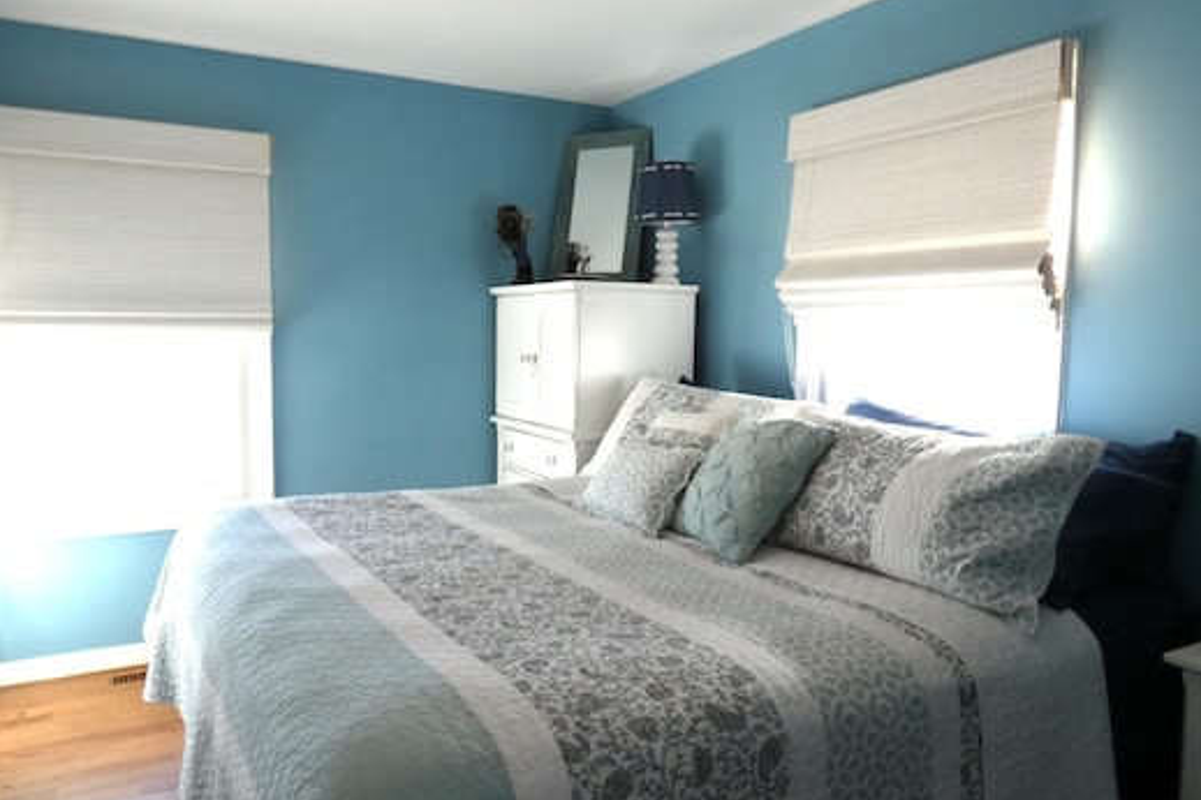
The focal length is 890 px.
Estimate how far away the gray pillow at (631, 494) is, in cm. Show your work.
Edges: (586, 474), (674, 510)
Physical size ≈ 27.1 cm
Size in pixels = √((674 − 586)² + (510 − 474)²) = 95 px
Distance from the camera = focal length × physical size / size in pixels = 890 × 27.1 / 95 = 253.9 cm
